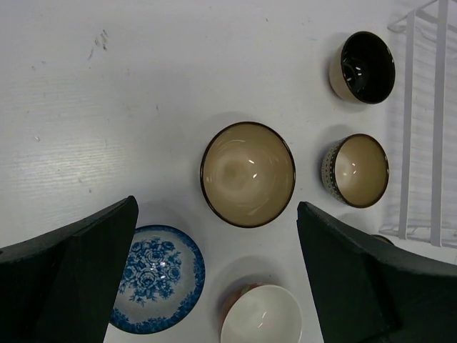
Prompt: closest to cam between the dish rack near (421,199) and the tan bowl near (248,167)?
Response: The tan bowl, by the look of it.

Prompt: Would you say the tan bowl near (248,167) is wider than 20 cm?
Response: no

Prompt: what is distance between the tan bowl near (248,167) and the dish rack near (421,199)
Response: About 39.3 cm, straight-line.

